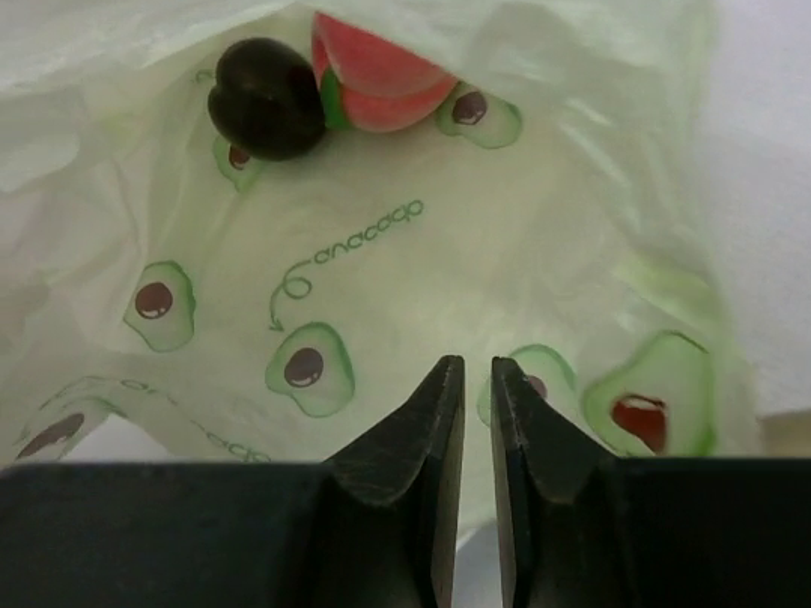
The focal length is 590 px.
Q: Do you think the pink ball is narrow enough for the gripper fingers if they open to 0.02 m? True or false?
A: False.
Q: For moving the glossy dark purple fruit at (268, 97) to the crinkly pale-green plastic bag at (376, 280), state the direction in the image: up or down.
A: down
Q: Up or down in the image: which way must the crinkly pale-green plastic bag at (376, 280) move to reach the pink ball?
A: up
